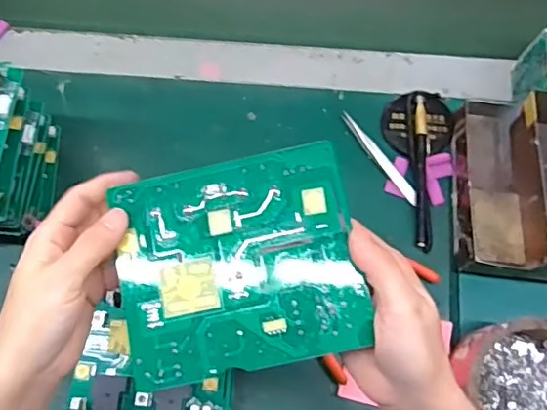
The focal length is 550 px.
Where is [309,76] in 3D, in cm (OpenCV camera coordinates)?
(3.6, -13.3, 57.2)

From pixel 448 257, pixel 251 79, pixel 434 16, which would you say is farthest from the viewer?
pixel 434 16

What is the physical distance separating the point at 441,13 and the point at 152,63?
0.448 m

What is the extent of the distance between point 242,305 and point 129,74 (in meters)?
0.358

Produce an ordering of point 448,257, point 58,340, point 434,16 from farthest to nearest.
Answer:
1. point 434,16
2. point 448,257
3. point 58,340

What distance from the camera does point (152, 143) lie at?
543 millimetres

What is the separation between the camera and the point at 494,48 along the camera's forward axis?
824 millimetres

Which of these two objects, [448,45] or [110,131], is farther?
[448,45]

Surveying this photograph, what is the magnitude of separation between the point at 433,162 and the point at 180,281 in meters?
0.334

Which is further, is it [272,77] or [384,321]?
[272,77]

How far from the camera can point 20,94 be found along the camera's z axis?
42.9cm

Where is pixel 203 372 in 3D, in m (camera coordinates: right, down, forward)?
(-0.037, 0.089, 0.287)

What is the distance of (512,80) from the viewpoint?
576 mm

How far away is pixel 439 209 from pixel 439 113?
9.6 centimetres

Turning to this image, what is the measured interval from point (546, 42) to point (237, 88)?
292mm

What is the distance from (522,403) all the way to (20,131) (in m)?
0.471

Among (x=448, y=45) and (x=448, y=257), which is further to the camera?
(x=448, y=45)

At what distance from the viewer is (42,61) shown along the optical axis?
559mm

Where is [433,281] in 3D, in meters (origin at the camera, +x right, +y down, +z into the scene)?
(0.146, 0.070, 0.513)

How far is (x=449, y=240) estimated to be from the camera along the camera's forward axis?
1.711 ft

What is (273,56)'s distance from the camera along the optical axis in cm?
57.4

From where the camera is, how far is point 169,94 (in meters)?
0.556

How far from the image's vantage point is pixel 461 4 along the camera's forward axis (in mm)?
799
